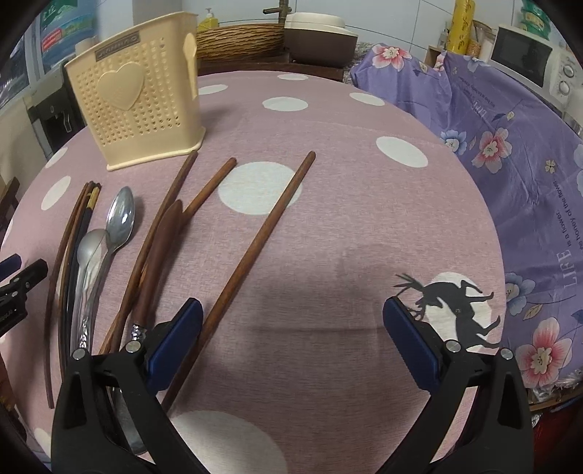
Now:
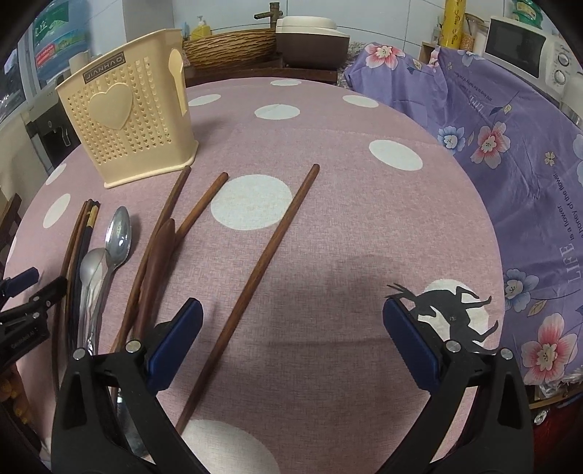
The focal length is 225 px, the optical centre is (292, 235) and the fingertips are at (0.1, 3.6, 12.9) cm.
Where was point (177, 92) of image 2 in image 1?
[189, 76]
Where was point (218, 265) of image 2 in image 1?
[226, 248]
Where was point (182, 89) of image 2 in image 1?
[193, 74]
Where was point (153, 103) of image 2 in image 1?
[165, 85]
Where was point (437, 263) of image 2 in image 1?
[442, 256]
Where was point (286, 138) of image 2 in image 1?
[295, 129]
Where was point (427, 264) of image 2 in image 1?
[433, 257]
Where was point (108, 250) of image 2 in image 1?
[109, 231]
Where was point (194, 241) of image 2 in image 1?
[200, 223]
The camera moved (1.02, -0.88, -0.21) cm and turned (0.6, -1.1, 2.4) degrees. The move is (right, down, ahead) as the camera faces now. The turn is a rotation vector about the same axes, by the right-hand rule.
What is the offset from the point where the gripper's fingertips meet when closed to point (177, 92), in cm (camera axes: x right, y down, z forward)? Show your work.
In image 1: (189, 76)
Lens distortion: significant, but it mostly cancels in the depth
Without the rotation = (189, 76) rotated by (-0.6, 1.1, -2.4) degrees = (189, 85)
Shift in x = 189 − 177 = 12 px
Pixels from centre = 189 − 292 = -103 px
Depth = (focal length × move right − pixels from centre × move ahead) / shift = (225 × 1.02 − (-103) × (-0.21)) / 12 = (229.5 − 21.63) / 12 = 207.87 / 12 = 17.3 cm
Right of the camera ≈ -11.7 cm
Down from the camera ≈ -14.6 cm
From the fingertips = (right, down, depth) − fingertips = (-11.7, -14.6, 17.3) − (0.1, 3.6, 12.9) = (-11.8, -18.2, 4.4) cm
Between the fingers? no
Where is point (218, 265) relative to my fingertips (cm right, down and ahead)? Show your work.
In image 1: (226, 248)
Lens distortion: too large to triangulate
Estimated depth ≈ 15.2 cm
Right of the camera ≈ -5.2 cm
Down from the camera ≈ 2.1 cm
From the fingertips = (right, down, depth) − fingertips = (-5.2, 2.1, 15.2) − (0.1, 3.6, 12.9) = (-5.3, -1.5, 2.3) cm
Between the fingers? no
